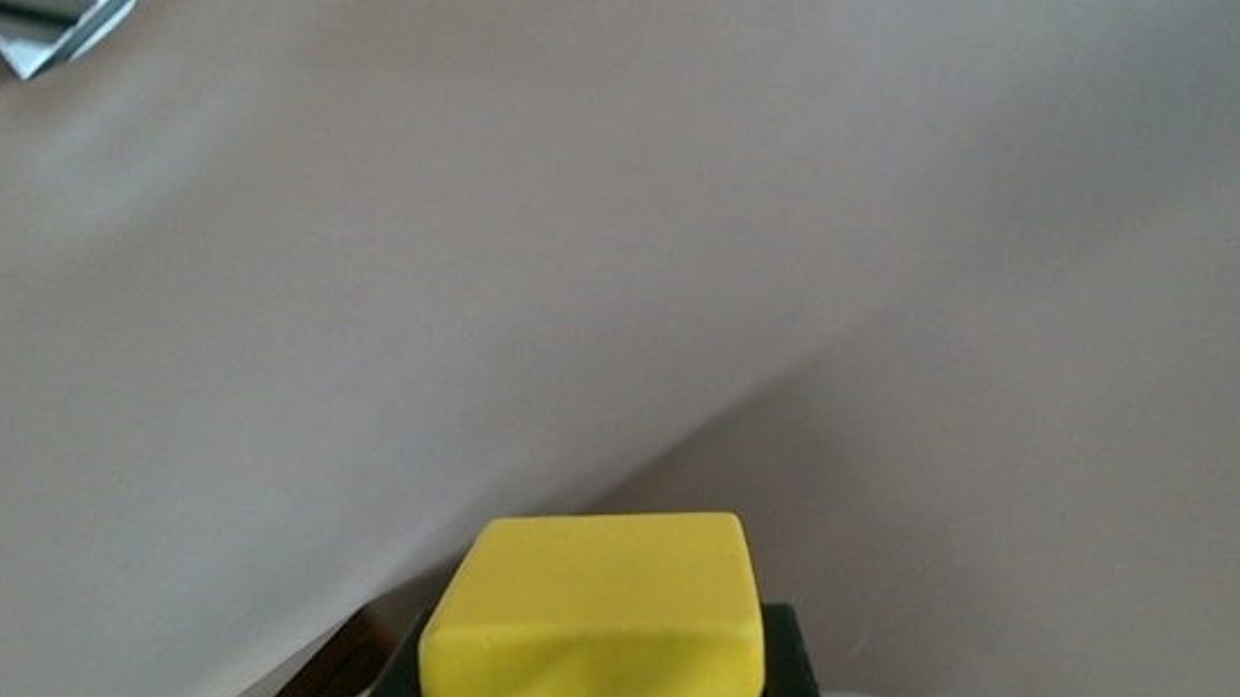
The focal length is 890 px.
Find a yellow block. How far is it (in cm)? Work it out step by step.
Pixel: (591, 643)
Opposite edges: (422, 692), (760, 692)
Apparent span = 760 - 422 = 338 px
Actual span: about 4.9 cm
Distance = focal length * actual span / apparent span = 890 * 4.9 / 338 = 12.9 cm
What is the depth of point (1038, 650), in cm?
42.1
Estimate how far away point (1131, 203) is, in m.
0.383
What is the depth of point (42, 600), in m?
0.478
